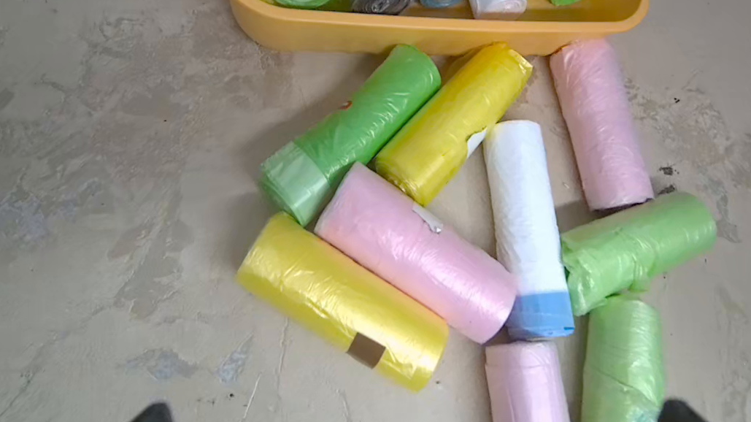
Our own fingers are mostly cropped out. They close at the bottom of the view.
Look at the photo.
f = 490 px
Left or right: where is the loose green roll seen at x=347, y=136 relative to the jaws?
left
Looking at this frame, how far are the fingertips from the loose yellow roll seen at x=455, y=119?
around 10.3 inches
Robot, is the pink roll seen at x=414, y=250 under 16 inches from your finger tips? Write 1 for yes and 0 for no.
1
